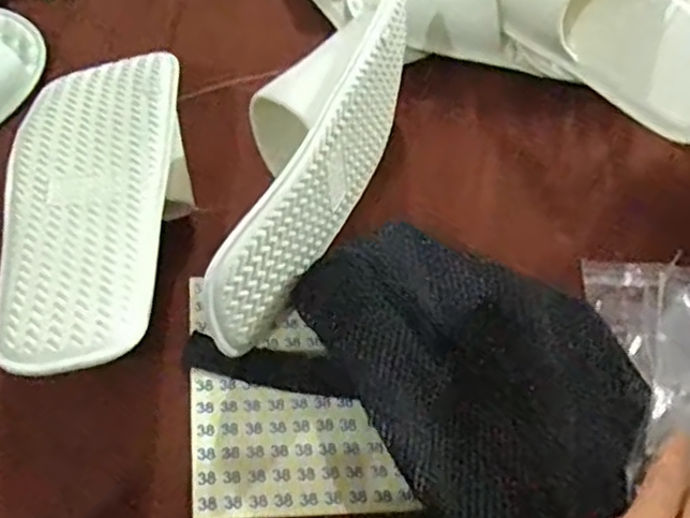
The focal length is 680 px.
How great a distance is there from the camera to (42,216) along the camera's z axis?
15.48 inches

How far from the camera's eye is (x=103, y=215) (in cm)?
40.3

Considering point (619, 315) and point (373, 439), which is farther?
point (619, 315)

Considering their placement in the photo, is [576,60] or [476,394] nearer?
[476,394]

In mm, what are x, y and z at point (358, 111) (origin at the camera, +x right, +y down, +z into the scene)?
(7, -93, 446)

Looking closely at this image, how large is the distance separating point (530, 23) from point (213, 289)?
0.331 m

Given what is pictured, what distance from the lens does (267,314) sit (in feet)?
1.353

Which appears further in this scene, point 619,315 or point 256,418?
point 619,315

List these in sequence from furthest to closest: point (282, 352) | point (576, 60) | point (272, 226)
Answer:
point (576, 60) → point (282, 352) → point (272, 226)

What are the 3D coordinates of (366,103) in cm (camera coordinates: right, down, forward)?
(1.2, -10.0, 45.5)

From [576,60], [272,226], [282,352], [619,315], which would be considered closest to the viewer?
[272,226]

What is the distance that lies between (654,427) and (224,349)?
0.745 feet

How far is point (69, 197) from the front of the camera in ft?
1.340

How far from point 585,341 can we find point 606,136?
0.215m

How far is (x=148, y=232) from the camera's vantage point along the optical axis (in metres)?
0.403

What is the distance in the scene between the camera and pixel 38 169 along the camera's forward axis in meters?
0.427

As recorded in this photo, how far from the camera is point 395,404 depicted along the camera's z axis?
407 mm

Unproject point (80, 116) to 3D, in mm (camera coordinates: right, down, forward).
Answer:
(-180, -97, 454)

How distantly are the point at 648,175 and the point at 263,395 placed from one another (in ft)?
1.070

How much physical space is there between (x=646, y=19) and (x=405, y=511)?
390 mm

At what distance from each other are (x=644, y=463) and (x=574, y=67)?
0.305m

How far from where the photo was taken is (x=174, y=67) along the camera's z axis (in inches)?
19.03

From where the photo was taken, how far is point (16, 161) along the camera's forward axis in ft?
1.392
